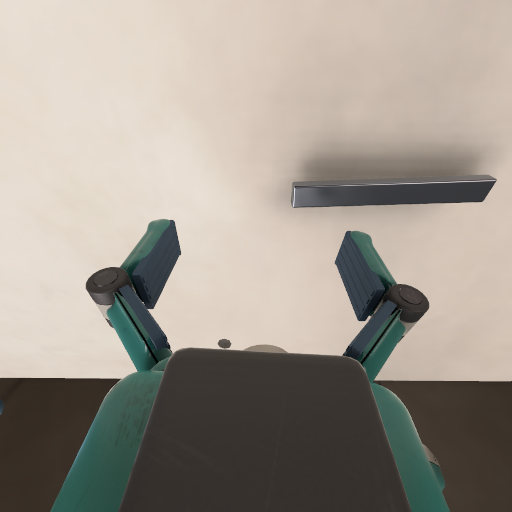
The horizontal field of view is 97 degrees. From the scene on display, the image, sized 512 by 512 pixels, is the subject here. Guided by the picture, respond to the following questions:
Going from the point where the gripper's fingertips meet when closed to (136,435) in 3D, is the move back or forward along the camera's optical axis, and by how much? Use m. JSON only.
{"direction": "back", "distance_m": 0.093}

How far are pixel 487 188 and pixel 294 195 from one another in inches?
5.29

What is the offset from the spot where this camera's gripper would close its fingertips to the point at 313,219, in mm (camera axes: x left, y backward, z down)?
(-51, -75, -25)

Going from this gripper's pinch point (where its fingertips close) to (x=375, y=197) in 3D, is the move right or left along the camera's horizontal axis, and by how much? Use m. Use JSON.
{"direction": "right", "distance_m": 0.085}

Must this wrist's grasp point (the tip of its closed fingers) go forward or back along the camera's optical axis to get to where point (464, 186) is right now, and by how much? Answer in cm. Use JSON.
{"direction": "forward", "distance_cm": 2.3}

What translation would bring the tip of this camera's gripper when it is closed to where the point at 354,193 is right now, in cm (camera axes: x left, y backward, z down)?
(-6.9, -2.8, -3.6)

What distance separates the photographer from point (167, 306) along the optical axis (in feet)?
0.990

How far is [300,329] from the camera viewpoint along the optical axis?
0.329 m

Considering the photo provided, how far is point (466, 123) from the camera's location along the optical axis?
0.519 feet

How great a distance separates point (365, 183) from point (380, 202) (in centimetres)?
2.0

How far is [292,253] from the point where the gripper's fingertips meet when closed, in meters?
0.108

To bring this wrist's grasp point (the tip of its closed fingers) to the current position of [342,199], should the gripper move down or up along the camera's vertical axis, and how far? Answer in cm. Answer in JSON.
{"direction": "up", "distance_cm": 3.3}

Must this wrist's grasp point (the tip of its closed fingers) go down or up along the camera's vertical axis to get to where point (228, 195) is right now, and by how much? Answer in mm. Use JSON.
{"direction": "up", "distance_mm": 44}

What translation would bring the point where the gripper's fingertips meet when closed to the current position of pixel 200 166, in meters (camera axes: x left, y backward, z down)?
(0.047, -0.046, -0.063)

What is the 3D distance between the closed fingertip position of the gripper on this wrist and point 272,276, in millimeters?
129

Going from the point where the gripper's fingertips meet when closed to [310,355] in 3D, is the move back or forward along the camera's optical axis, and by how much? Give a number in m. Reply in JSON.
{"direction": "back", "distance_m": 0.100}

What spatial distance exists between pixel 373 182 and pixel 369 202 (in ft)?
0.048

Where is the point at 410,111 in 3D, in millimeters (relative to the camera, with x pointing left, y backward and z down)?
(-105, -155, -98)

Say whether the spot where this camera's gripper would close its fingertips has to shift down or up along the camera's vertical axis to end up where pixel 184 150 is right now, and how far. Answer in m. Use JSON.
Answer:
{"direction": "up", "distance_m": 0.072}

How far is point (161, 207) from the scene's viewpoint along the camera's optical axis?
0.207m
